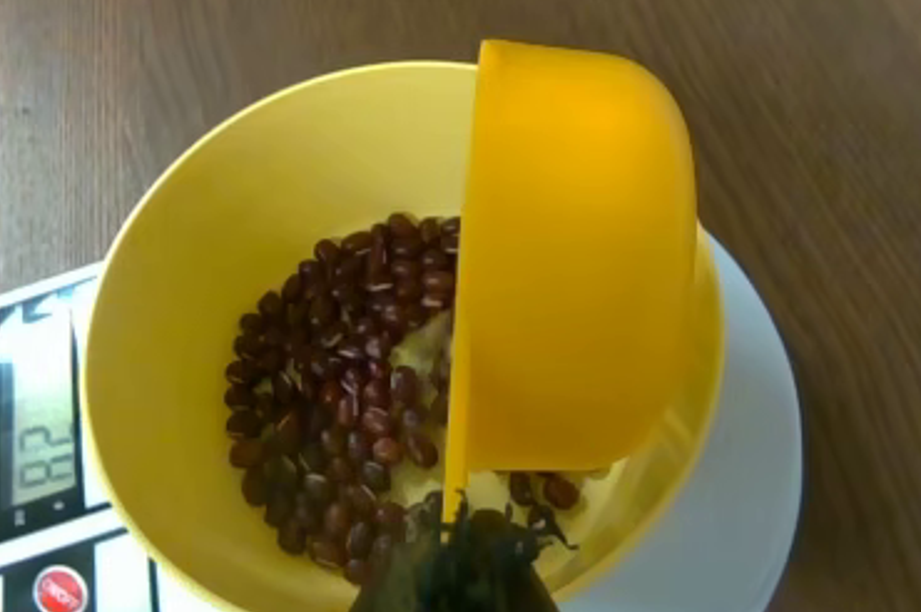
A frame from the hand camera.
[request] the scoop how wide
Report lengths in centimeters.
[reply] around 3 centimetres
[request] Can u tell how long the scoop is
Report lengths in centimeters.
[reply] around 6 centimetres
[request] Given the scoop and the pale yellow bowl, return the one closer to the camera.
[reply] the scoop
